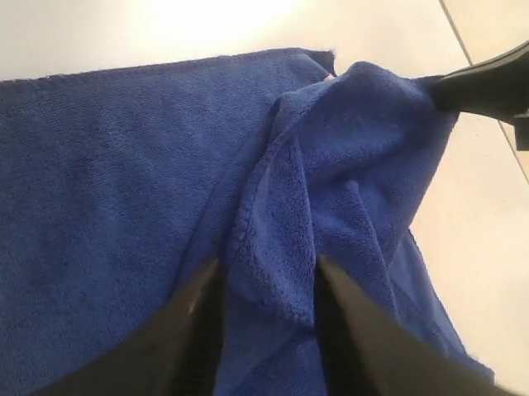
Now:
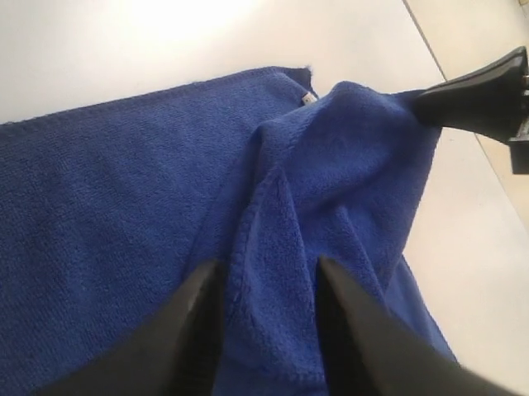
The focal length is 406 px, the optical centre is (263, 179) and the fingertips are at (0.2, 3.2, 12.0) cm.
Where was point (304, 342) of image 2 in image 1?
[302, 289]
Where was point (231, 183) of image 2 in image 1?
[247, 148]
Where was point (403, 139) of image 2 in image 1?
[419, 123]
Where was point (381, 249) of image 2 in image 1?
[387, 222]
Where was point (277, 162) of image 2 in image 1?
[289, 126]
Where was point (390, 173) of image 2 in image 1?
[403, 154]
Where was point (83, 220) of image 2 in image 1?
[115, 162]
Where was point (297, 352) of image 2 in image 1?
[294, 294]
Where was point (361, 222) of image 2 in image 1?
[371, 197]
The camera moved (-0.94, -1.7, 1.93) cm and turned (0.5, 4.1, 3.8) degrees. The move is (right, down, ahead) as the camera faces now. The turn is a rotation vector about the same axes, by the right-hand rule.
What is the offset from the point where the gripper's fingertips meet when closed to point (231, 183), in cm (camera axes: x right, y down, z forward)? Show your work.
In image 1: (247, 148)
Lens distortion: small
Corrected for the turn = (247, 148) rotated by (-0.5, -4.1, -3.8) degrees = (216, 153)
Parallax in y = 153 - 183 = -30 px
Pixels from centre = 153 - 179 = -26 px
Depth = (focal length · move down - pixels from centre · move ahead) / parallax = (406 · (-1.7) - (-26) · 1.93) / (-30) = (-690.2 - (-50.18)) / (-30) = -640.02 / (-30) = 21.3 cm
Right of the camera = (x - centre x) · depth / focal length = (231 - 263) · 21.3 / 406 = -1.7 cm
Down from the camera = (y - centre y) · depth / focal length = (183 - 179) · 21.3 / 406 = 0.2 cm
From the fingertips = (right, down, depth) - fingertips = (-1.7, 0.2, 21.3) - (0.2, 3.2, 12.0) = (-1.9, -3.0, 9.3) cm
Is that point where the fingertips would close? no
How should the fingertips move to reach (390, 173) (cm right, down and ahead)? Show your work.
In image 1: (403, 154)
Lens distortion: small
Corrected for the turn = (403, 154) rotated by (-0.5, -4.1, -3.8) degrees = (369, 150)
Parallax in y = 150 - 173 = -23 px
Pixels from centre = 150 - 179 = -29 px
Depth = (focal length · move down - pixels from centre · move ahead) / parallax = (406 · (-1.7) - (-29) · 1.93) / (-23) = (-690.2 - (-55.97)) / (-23) = -634.23 / (-23) = 27.6 cm
Right of the camera = (x - centre x) · depth / focal length = (390 - 263) · 27.6 / 406 = 8.6 cm
Down from the camera = (y - centre y) · depth / focal length = (173 - 179) · 27.6 / 406 = -0.4 cm
From the fingertips = (right, down, depth) - fingertips = (8.6, -0.4, 27.6) - (0.2, 3.2, 12.0) = (8.4, -3.6, 15.6) cm
Is that point where the fingertips would close? no
